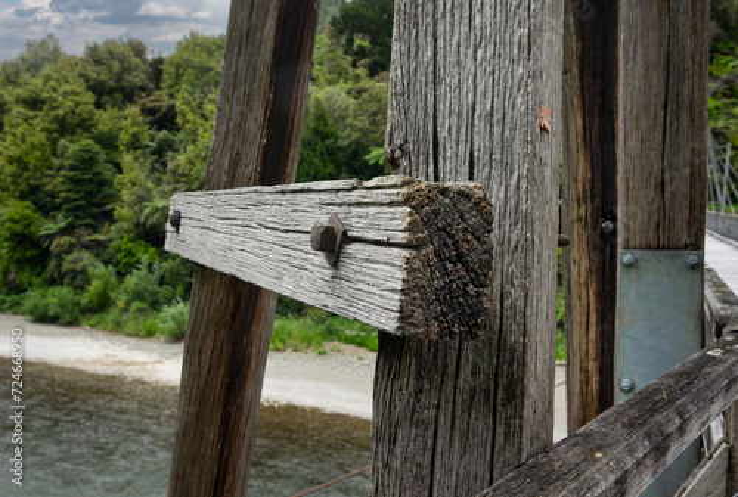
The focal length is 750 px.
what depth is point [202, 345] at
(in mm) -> ~1803 mm
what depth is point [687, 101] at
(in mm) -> ~1795 mm
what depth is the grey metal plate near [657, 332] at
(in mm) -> ~1856 mm
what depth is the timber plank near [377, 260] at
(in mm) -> ~1009 mm
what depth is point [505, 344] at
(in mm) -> ~1070 mm
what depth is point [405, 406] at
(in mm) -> ~1126 mm
